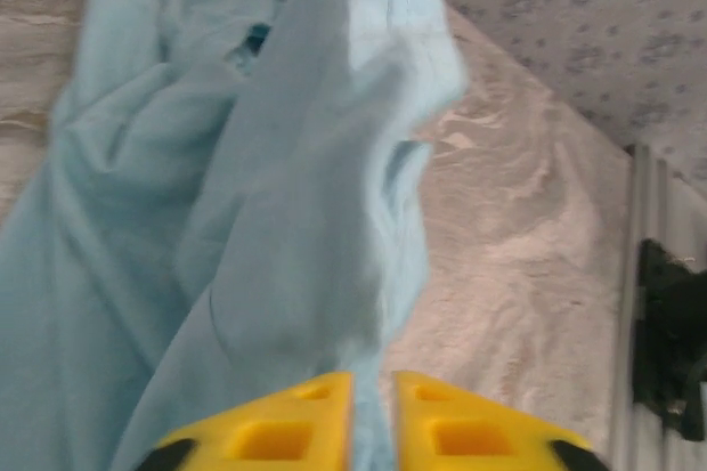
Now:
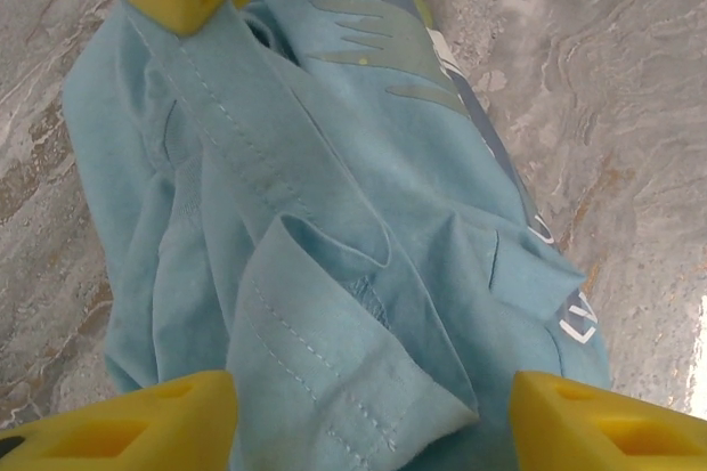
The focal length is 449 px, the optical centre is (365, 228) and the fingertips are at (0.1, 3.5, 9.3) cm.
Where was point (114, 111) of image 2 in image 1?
[140, 15]
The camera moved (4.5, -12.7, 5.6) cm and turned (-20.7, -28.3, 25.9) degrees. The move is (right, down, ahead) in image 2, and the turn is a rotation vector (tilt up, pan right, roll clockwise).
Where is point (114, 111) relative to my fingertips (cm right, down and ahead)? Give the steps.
Same point in image 1: (140, 15)
Lens distortion: small
With the camera's turn undone = (140, 15) rotated by (20.7, 28.3, -25.9) degrees = (246, -79)
Parallax in y = -79 − 111 = -190 px
Pixels from centre = -79 − 228 = -307 px
Depth = (focal length × move down − pixels from centre × move ahead) / parallax = (449 × (-12.7) − (-307) × 5.6) / (-190) = (-5702.3 − (-1719.2)) / (-190) = -3983.1 / (-190) = 21.0 cm
Right of the camera = (x − centre x) × depth / focal length = (114 − 365) × 21.0 / 449 = -11.7 cm
Down from the camera = (y − centre y) × depth / focal length = (111 − 228) × 21.0 / 449 = -5.5 cm
From the fingertips = (right, down, depth) − fingertips = (-11.7, -5.5, 21.0) − (0.1, 3.5, 9.3) = (-11.8, -9.0, 11.7) cm
If I closed now, would that point be between the fingertips? no
